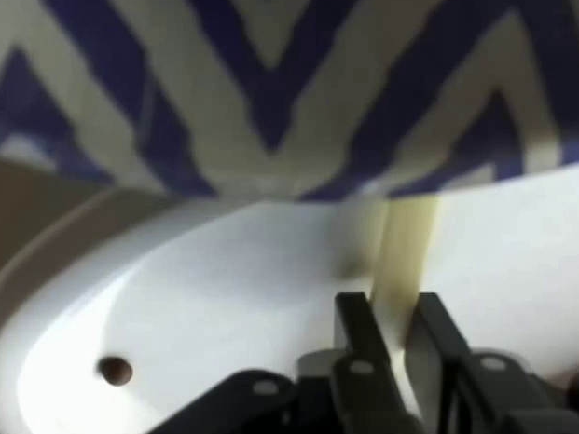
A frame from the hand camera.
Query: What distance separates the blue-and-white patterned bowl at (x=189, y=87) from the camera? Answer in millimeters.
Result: 83
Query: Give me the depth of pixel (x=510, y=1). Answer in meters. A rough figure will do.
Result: 0.08
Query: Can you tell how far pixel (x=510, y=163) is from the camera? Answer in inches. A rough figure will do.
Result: 3
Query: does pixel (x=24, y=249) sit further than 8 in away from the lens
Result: No.
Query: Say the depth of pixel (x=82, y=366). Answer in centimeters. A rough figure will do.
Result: 17
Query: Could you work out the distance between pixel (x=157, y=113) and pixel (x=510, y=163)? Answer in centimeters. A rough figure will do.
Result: 4
